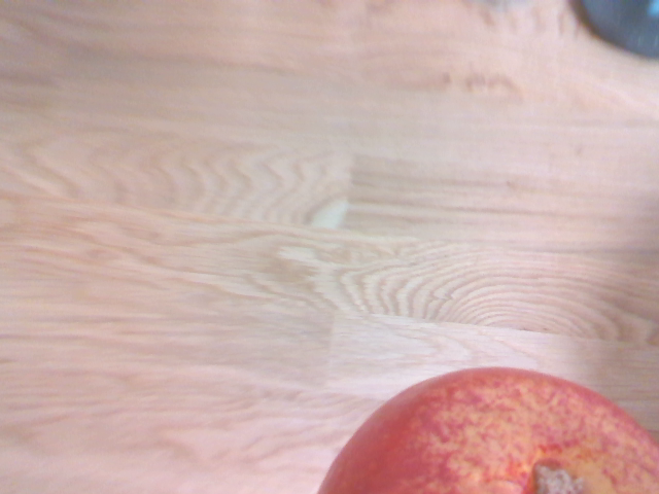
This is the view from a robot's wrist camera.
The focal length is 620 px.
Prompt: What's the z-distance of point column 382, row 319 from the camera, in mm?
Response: 381 millimetres

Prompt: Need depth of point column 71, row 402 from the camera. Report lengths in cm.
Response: 36.7 centimetres

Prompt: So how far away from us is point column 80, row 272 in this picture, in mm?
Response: 378 millimetres

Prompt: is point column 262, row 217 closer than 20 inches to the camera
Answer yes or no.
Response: Yes

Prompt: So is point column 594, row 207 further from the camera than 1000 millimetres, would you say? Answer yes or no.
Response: No

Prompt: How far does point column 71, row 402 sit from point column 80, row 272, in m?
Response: 0.076 metres

